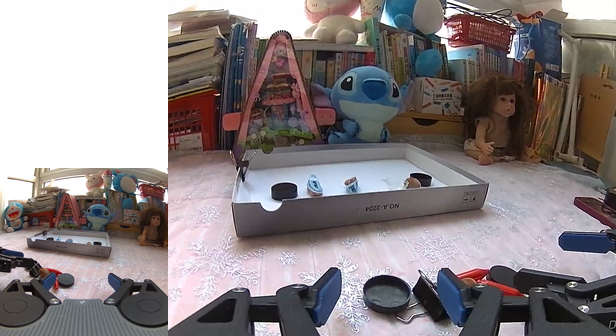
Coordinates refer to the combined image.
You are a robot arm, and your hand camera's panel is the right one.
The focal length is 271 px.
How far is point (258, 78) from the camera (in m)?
0.40
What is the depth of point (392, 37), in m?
0.61
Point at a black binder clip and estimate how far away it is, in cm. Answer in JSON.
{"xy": [429, 300], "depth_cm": 17.4}
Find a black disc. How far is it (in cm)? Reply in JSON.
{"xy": [387, 298], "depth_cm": 17.9}
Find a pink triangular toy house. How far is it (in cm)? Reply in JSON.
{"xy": [277, 100], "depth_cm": 44.7}
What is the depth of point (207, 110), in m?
0.45
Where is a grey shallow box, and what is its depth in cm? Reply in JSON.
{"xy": [357, 212], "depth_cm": 26.8}
